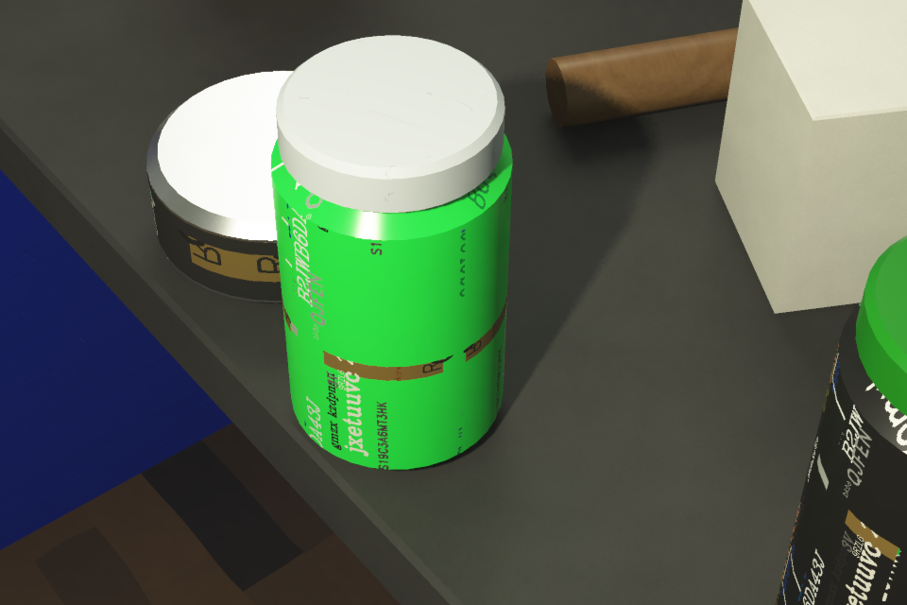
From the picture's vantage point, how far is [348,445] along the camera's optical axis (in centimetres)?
48.2

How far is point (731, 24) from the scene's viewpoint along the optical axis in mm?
653

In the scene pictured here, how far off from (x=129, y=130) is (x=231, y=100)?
61 mm

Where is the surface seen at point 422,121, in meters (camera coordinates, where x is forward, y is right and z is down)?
(0.424, -0.008, -0.046)

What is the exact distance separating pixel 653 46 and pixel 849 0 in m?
0.09

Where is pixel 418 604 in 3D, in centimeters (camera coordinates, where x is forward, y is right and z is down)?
(48.1, -1.0, 8.6)

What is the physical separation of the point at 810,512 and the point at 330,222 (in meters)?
0.14

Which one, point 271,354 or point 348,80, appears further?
point 271,354

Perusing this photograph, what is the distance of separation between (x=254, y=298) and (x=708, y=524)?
161mm

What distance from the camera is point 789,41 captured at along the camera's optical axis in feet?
1.67

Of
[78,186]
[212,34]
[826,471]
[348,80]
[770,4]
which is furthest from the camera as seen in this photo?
[212,34]

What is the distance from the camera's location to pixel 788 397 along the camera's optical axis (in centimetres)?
51.4

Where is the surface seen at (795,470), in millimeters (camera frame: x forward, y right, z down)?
(494, 100, 49)

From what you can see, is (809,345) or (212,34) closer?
(809,345)

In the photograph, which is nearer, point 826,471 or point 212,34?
point 826,471

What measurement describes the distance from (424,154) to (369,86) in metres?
0.03

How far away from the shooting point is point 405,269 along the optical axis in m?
0.43

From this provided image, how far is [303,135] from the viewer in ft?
1.38

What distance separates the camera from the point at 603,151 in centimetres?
59.7

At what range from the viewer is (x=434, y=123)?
0.42 meters

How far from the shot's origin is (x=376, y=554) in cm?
49.0

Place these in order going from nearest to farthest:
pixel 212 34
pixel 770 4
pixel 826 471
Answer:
pixel 826 471
pixel 770 4
pixel 212 34

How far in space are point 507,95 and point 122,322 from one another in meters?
0.71
